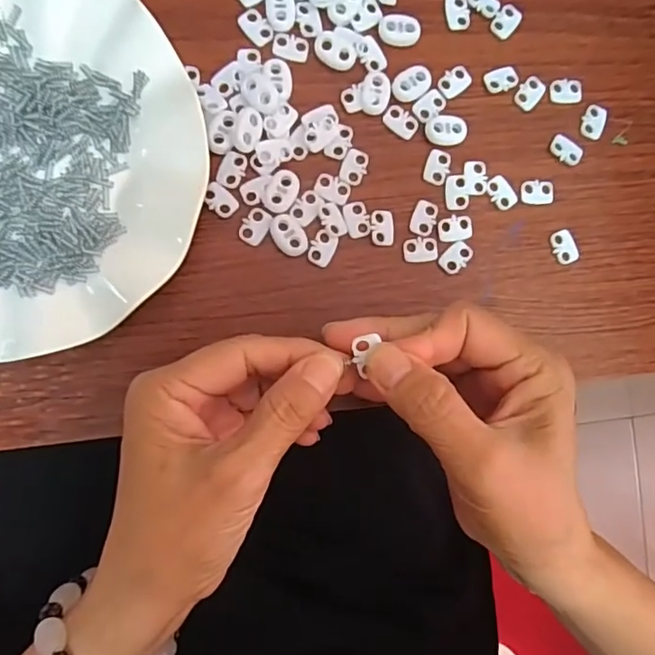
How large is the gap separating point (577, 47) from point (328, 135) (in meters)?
0.158

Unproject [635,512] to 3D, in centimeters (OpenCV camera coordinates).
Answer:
(49.3, 29.5, 84.1)

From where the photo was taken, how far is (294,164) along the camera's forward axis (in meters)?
0.292

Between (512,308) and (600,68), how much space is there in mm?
150

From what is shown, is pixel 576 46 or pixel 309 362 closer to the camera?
pixel 309 362

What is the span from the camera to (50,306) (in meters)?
0.260

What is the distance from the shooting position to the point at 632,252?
314 mm

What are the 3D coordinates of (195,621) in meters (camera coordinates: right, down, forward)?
(-0.073, 0.164, 0.301)

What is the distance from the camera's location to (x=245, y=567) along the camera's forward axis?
323 mm

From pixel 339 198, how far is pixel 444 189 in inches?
2.29

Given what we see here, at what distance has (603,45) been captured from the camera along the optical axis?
1.050 feet

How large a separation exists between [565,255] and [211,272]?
0.194 meters

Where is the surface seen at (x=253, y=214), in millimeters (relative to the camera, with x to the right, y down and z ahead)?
(-38, -58, 288)

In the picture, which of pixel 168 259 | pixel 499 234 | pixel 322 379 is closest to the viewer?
pixel 322 379

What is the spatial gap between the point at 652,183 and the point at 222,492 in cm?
29.5

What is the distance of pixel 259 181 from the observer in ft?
0.948

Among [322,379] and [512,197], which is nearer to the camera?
[322,379]

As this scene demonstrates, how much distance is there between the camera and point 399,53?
30.4cm

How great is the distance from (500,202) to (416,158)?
0.053 metres

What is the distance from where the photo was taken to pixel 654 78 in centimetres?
32.3

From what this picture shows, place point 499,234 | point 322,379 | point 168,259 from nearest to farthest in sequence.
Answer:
point 322,379 < point 168,259 < point 499,234

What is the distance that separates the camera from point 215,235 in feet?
0.937

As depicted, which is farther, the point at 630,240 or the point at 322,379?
the point at 630,240
